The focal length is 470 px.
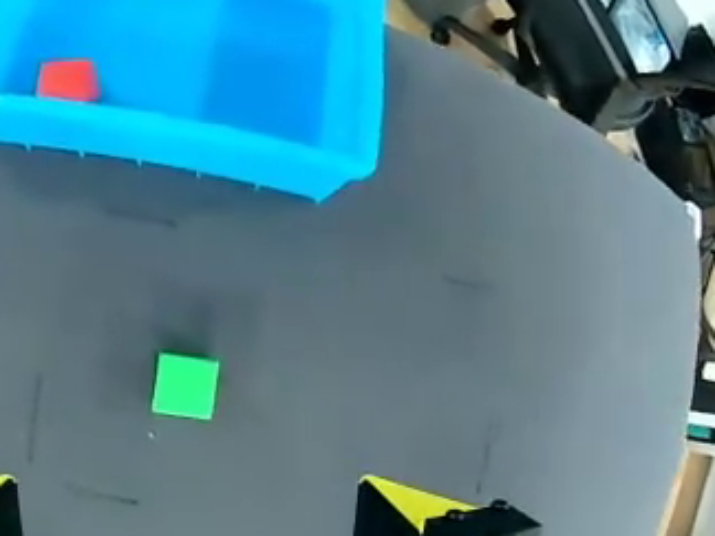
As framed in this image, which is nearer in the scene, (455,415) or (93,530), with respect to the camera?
(93,530)

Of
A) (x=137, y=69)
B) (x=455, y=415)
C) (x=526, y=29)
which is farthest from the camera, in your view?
(x=526, y=29)

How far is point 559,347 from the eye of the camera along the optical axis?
34.4cm

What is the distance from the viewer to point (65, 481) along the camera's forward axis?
0.198 metres

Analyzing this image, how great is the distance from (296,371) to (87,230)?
0.142 meters

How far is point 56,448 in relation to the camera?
0.198 meters

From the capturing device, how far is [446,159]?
12.58 inches

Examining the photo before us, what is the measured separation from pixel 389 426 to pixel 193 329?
0.437ft

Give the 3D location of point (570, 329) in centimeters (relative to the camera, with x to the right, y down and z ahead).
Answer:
(17.7, 4.3, 35.2)

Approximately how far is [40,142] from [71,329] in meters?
0.108

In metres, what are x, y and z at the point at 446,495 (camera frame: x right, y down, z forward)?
(0.070, 0.149, 0.291)

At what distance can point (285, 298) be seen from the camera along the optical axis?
261 millimetres

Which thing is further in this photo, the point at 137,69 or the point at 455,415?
the point at 455,415

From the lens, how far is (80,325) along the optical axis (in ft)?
0.701

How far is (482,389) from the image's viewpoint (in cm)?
30.9

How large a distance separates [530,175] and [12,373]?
0.383 meters

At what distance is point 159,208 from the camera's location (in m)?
0.239

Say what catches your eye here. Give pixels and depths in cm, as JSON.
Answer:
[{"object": "green cube", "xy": [184, 384], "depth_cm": 20.6}, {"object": "red cube", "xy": [69, 80], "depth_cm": 19.9}, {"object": "blue box", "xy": [193, 142], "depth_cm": 20.2}]
